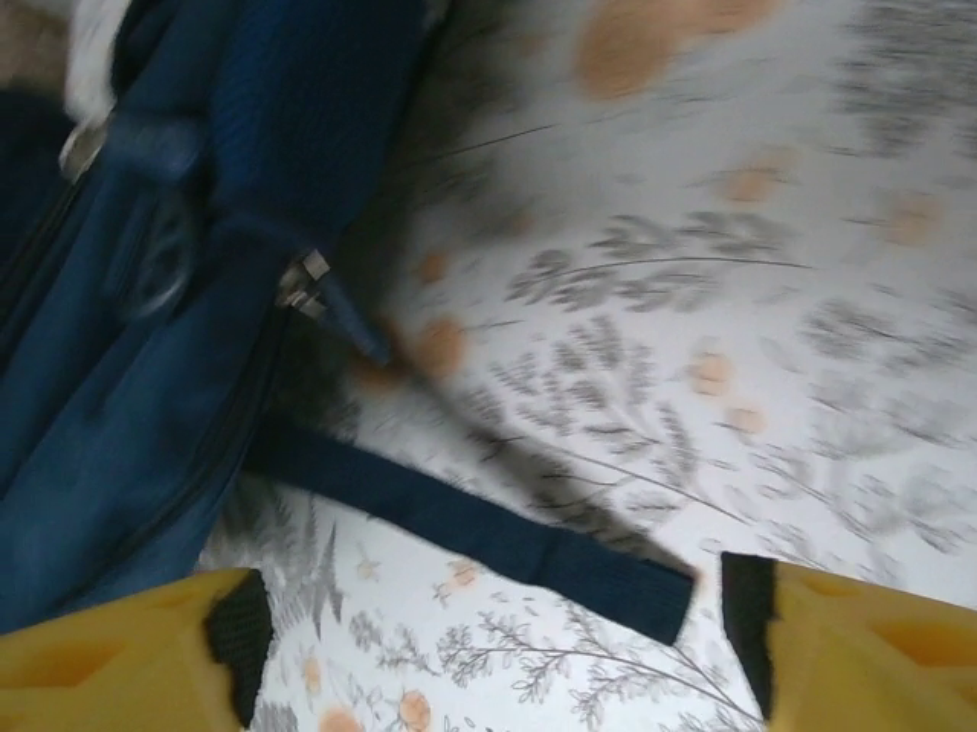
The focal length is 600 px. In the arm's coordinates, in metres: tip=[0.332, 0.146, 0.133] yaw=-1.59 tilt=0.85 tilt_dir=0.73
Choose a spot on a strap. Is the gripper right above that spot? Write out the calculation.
Strap: at (635, 593)
Spot straight below the gripper: (728, 517)
Error right in the picture ~ -0.031 m
Error up in the picture ~ -0.026 m
Picture right, in the arm's axes = (cos(yaw), sin(yaw)) = (cos(-1.59), sin(-1.59)) = (-0.019, -1.000)
Picture up, in the arm's axes = (-sin(yaw), cos(yaw)) = (1.000, -0.019)
Move = error right * picture right + error up * picture up = -0.031 * (-0.019, -1.000) + (-0.026) * (1.000, -0.019) = (-0.025, 0.031) m
Goal = tip + move = (0.332, 0.146) + (-0.025, 0.031) = (0.307, 0.177) m
Distance to move = sqrt((-0.025)**2 + 0.031**2) = 0.040 m
Lined up (within 0.02 m)? 0.040 >= 0.02, so no
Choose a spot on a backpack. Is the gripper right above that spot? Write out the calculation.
Backpack: at (110, 443)
Spot straight below the gripper: (728, 517)
Error right in the picture ~ -0.132 m
Error up in the picture ~ 0.025 m
Picture right, in the arm's axes = (cos(yaw), sin(yaw)) = (cos(-1.59), sin(-1.59)) = (-0.019, -1.000)
Picture up, in the arm's axes = (-sin(yaw), cos(yaw)) = (1.000, -0.019)
Move = error right * picture right + error up * picture up = -0.132 * (-0.019, -1.000) + 0.025 * (1.000, -0.019) = (0.028, 0.132) m
Goal = tip + move = (0.332, 0.146) + (0.028, 0.132) = (0.360, 0.278) m
Distance to move = sqrt(0.028**2 + 0.132**2) = 0.135 m
Lined up (within 0.02 m)? 0.135 >= 0.02, so no
